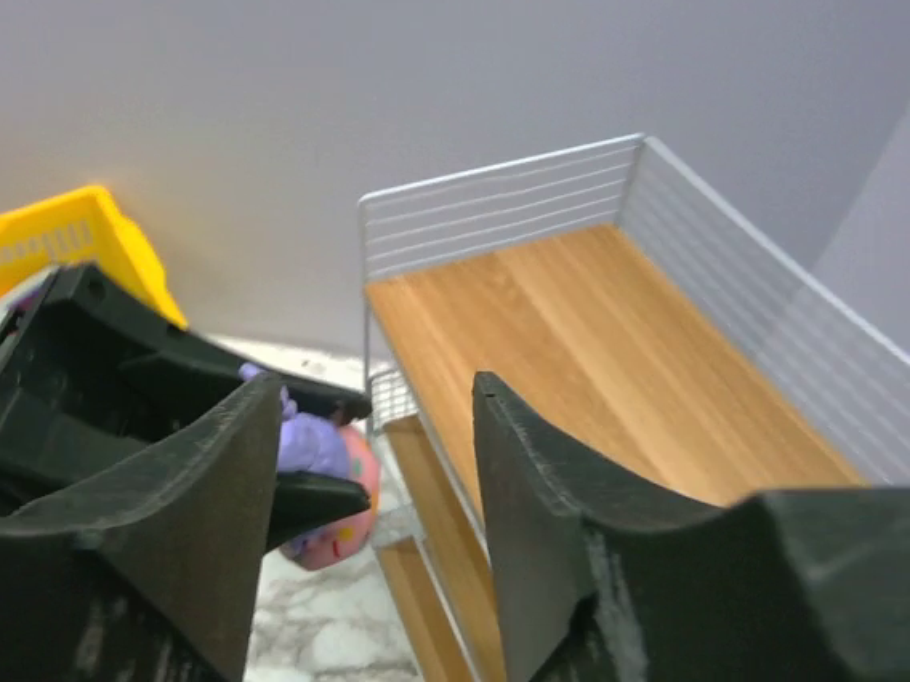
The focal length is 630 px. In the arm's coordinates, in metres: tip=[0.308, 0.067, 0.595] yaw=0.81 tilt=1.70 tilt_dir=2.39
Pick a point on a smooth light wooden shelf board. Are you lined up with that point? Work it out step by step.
Smooth light wooden shelf board: pixel (574, 317)
Going straight down, the gripper lands at: (387, 639)
Error right in the picture ≈ 0.113 m
Error up in the picture ≈ 0.184 m
Picture right, in the arm's axes = (cos(yaw), sin(yaw)) = (cos(0.81), sin(0.81)) = (0.689, 0.724)
Picture up, in the arm's axes = (-sin(yaw), cos(yaw)) = (-0.724, 0.689)
Move = error right × picture right + error up × picture up = 0.113 × (0.689, 0.724) + 0.184 × (-0.724, 0.689) = (-0.055, 0.209) m
Goal = tip + move = (0.308, 0.067) + (-0.055, 0.209) = (0.253, 0.276) m
Distance to move = √((-0.055)² + 0.209²) = 0.216 m
Lined up (within 0.02 m)? 0.216 ≥ 0.02, so no
